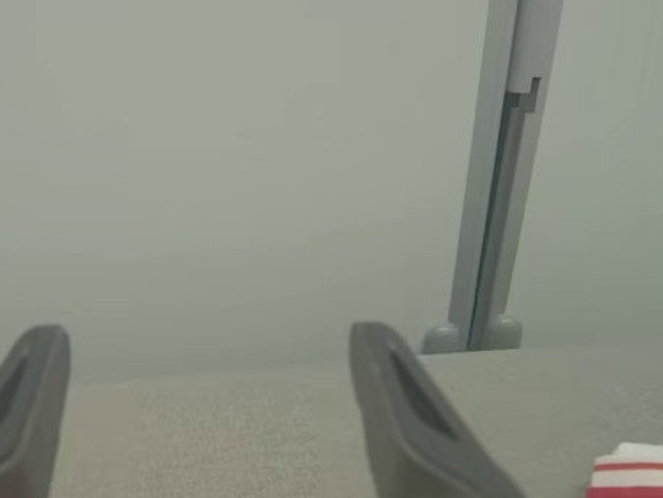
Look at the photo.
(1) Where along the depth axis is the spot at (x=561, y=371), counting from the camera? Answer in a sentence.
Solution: The spot at (x=561, y=371) lies at roughly 0.479 meters from the camera.
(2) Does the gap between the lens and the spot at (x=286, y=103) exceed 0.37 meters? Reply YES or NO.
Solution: YES
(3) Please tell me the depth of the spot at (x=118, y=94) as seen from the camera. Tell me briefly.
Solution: The depth of the spot at (x=118, y=94) is 0.635 meters.
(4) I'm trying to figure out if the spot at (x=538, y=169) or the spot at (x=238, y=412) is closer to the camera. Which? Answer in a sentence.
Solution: Between the spot at (x=538, y=169) and the spot at (x=238, y=412), the one that comes first in depth is the spot at (x=238, y=412).
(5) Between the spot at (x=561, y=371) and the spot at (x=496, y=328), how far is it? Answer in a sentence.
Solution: distance from the spot at (x=496, y=328) to the spot at (x=561, y=371) is roughly 0.365 meters
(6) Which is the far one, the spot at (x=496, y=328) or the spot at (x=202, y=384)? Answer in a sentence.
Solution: Between the spot at (x=496, y=328) and the spot at (x=202, y=384), the more distant from the lens is the spot at (x=496, y=328).
